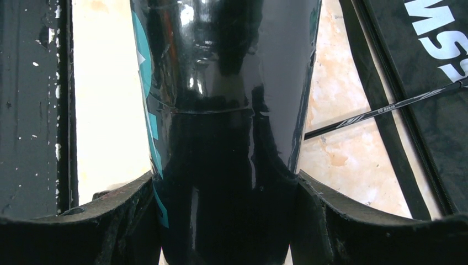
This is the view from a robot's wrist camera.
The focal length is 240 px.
[request] If the camera were focused on the black tube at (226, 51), would switching to the zip at (420, 144) mean focusing farther away?
[reply] yes
[request] A scanner reads this picture one horizontal line at a time, beginning with the top line. Which of the black tube or the zip at (420, 144) does it reach first?
[reply] the black tube
[request] If a second camera were placed far out along the first camera's view direction, facing back at it, which object would it see as closer, the black tube or the zip at (420, 144)?
[reply] the zip
[request] In the camera image, which way does the gripper travel when it goes straight from the zip at (420, 144) over to the black tube: left or right?
[reply] left
[request] If the aim is to nudge the black tube so it ends up further from the zip at (420, 144), should the gripper contact the black tube on its right or left side from the camera's perspective?
[reply] right
